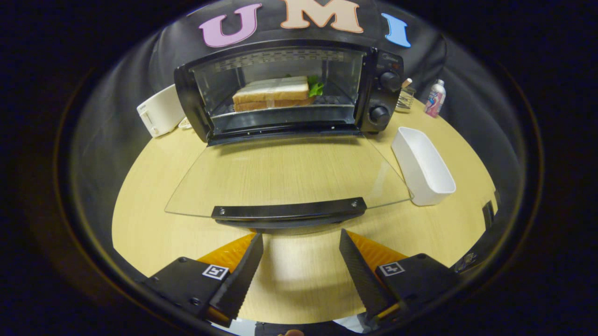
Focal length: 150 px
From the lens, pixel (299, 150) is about 23.2 cm away.
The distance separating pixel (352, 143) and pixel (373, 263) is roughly 21.0 cm.
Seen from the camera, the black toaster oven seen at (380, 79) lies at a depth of 15.2 cm.
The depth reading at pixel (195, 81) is 13.1 cm.
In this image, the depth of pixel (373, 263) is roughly 7.6 cm.
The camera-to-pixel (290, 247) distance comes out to 14.9 cm.
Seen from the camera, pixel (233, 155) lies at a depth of 22.9 cm.
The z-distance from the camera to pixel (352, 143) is 24.1 cm.
